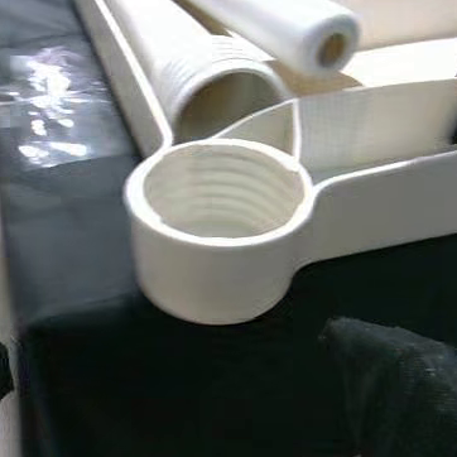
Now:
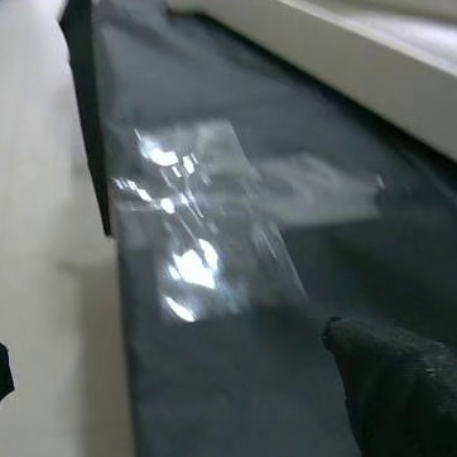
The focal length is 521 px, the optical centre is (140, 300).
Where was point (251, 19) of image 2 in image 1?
out of view
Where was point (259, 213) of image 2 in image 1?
[108, 101]
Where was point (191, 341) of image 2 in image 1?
[47, 181]
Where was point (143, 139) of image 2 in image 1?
[15, 58]
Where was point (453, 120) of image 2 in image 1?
hidden
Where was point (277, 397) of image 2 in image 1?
[110, 206]
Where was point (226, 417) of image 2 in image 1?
[71, 221]
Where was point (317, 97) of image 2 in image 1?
hidden
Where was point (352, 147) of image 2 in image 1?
hidden
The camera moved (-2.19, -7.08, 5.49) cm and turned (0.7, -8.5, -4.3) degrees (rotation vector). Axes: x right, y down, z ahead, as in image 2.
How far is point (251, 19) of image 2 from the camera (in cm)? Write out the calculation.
Match in image 1: out of view, so can't triangulate
Depth by eye ~ 40.3 cm
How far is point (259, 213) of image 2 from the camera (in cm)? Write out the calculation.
Match in image 1: (108, 101)
Lens distortion: small
Without the rotation = (108, 101) rotated by (-0.7, 8.5, 4.3) degrees = (200, 109)
Shift in y = 109 - 213 = -104 px
Pixels from centre = 109 - 300 = -191 px
Depth = (focal length * move down - pixels from centre * move ahead) / shift = (521 * (-7.08) - (-191) * 5.49) / (-104) = (-3688.68 - (-1048.59)) / (-104) = -2640.09 / (-104) = 25.4 cm
